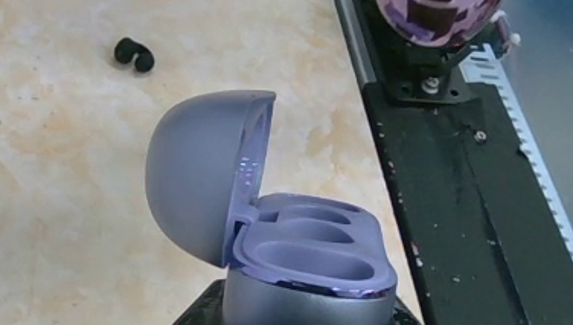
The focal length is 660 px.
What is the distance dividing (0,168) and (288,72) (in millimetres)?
207

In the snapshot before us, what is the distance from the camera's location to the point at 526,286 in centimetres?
41.1

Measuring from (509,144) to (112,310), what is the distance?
1.020 feet

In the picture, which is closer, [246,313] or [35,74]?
[246,313]

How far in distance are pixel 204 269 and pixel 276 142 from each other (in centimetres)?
10.9

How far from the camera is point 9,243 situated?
13.59 inches

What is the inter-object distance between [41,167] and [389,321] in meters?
0.318

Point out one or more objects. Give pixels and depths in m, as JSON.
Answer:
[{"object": "small lilac clamshell charging case", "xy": [299, 312], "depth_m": 0.093}]

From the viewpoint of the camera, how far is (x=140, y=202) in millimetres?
381

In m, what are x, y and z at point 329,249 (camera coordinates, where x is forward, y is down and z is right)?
(0.100, 0.013, 0.007)

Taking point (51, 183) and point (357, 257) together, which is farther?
point (51, 183)

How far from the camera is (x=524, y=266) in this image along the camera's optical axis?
42.0 centimetres

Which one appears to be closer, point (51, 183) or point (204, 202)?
point (204, 202)

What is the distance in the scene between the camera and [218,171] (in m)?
0.098

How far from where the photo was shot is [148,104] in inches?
16.85

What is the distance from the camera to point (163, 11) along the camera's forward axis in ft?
1.593

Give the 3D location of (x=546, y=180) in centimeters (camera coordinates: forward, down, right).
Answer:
(47.8, 1.4, 19.0)

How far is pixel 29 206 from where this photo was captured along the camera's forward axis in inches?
14.21
